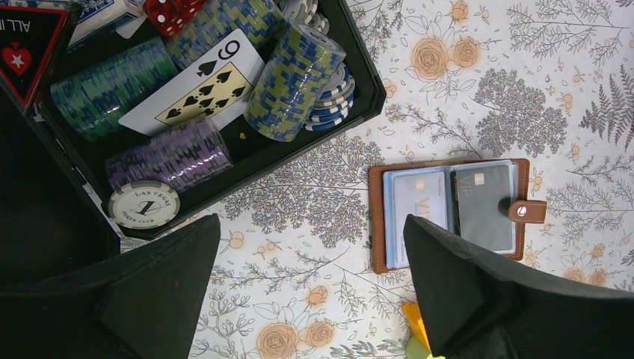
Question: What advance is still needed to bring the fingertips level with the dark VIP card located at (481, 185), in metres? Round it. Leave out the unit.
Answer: 0.12

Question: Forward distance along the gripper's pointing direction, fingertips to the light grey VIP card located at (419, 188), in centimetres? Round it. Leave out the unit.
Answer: 11

